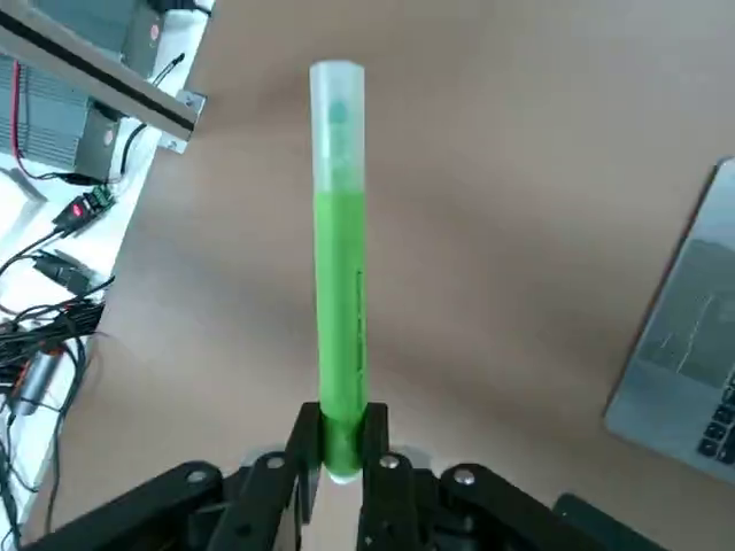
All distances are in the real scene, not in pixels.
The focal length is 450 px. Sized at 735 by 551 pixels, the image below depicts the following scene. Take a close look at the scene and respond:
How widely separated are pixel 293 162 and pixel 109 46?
264 mm

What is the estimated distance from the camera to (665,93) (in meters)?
0.46

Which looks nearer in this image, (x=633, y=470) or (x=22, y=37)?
(x=22, y=37)

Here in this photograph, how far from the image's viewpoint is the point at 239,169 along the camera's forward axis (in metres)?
0.55

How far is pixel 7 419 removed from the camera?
24.24 inches

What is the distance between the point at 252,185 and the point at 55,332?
1.108ft

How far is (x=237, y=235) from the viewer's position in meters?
0.55

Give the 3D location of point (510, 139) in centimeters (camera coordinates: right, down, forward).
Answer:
(15.6, -15.8, 49.2)

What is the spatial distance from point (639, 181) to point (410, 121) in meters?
0.26

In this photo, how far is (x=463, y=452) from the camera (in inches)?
19.98

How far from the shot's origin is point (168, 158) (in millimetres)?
571

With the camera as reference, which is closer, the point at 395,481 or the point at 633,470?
the point at 395,481

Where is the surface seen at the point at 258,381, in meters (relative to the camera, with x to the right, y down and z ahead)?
(-0.137, 0.124, 0.552)

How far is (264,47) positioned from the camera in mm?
544

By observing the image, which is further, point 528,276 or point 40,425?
point 40,425

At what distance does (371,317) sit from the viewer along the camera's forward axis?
52.4 centimetres

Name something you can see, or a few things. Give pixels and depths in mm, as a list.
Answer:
- green pen (341, 276): 130 mm

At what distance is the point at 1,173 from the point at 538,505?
2.622 ft
